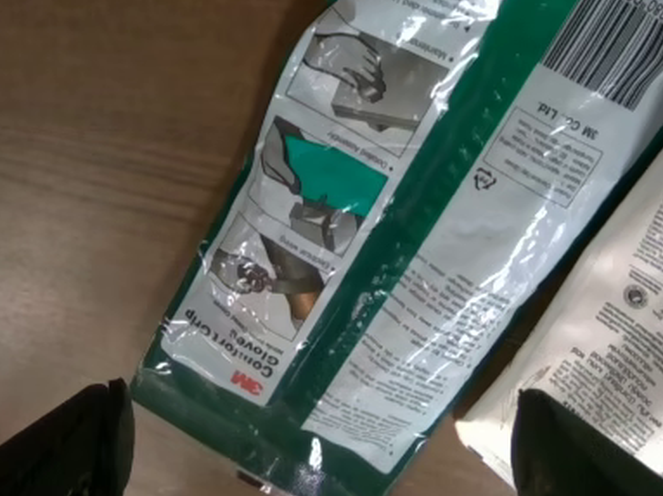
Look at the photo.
To point the jaws dead-on at the packet near (530, 28), how much should they move horizontally and vertically in the gripper's own frame? Answer in inches.

Translate 2.9 inches to the right and 2.0 inches up.

How far must the jaws travel forward to reach the level of the packet near (530, 28)? Answer in inches.

4.9 inches forward.

